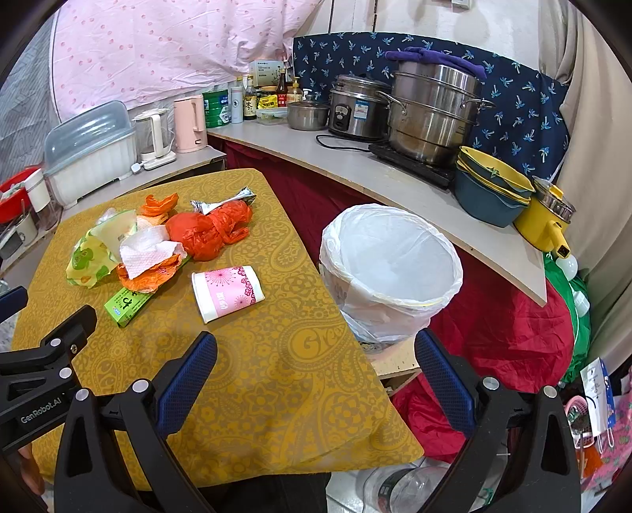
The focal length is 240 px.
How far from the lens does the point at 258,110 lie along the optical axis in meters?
0.95

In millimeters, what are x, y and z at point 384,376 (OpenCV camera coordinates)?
(154, 258, 513)

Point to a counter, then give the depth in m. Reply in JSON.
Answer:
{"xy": [395, 178], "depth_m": 0.618}

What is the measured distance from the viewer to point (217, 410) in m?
0.21

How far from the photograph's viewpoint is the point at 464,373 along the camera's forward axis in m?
0.07

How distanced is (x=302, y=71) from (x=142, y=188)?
1094 millimetres

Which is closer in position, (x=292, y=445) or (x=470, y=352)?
(x=292, y=445)

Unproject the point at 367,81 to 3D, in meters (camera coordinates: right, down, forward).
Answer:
(0.181, -0.674, 0.697)

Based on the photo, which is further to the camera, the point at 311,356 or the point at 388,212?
the point at 388,212

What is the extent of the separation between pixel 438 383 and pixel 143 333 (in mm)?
343

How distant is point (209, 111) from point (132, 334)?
1.04 metres

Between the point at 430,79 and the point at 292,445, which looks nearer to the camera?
the point at 292,445

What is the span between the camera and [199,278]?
0.29 m

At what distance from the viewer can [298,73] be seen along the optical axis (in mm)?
1114

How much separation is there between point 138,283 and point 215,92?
1006 mm

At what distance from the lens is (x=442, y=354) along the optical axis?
3.28 inches

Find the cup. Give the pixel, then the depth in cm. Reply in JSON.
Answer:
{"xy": [227, 292], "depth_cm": 28.8}

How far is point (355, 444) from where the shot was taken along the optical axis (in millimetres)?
212

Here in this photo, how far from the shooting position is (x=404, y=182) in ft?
1.99
